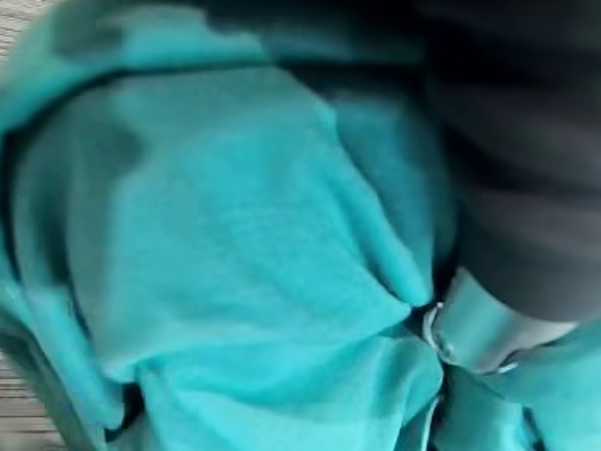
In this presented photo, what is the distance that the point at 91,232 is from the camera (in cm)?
7.8

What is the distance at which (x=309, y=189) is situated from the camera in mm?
78

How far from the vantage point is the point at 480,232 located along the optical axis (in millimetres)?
80

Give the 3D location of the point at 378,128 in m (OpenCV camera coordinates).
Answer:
(0.012, -0.015, 0.077)

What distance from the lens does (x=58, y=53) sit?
0.252 feet

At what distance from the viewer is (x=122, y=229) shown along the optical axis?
0.250 ft

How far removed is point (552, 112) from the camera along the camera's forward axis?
0.063 m

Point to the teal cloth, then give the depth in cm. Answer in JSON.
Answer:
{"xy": [253, 309], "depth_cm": 8.0}

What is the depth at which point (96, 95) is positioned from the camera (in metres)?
0.077

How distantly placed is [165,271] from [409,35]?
0.172 ft

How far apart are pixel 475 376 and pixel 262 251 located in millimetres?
69

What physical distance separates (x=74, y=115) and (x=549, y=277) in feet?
0.259

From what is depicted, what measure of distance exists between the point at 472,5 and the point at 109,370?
7.8 centimetres

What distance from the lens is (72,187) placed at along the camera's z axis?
0.259 feet

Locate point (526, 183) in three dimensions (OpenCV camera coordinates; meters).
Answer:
(0.032, -0.006, 0.070)
